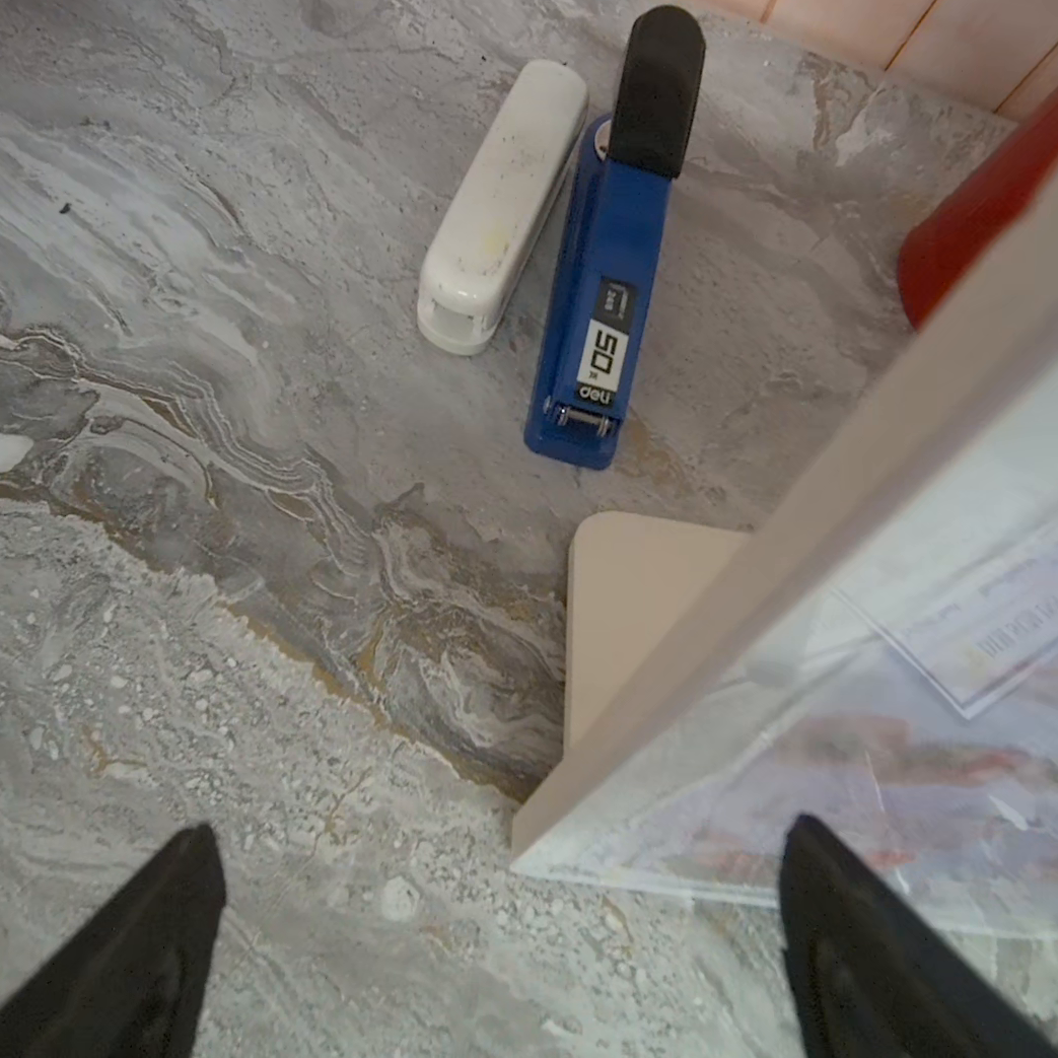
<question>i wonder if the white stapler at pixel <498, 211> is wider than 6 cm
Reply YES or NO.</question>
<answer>NO</answer>
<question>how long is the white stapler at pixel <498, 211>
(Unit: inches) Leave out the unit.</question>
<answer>4</answer>
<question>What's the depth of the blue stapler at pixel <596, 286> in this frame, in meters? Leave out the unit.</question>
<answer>0.22</answer>
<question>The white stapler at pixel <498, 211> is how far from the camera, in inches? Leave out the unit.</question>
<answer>9</answer>
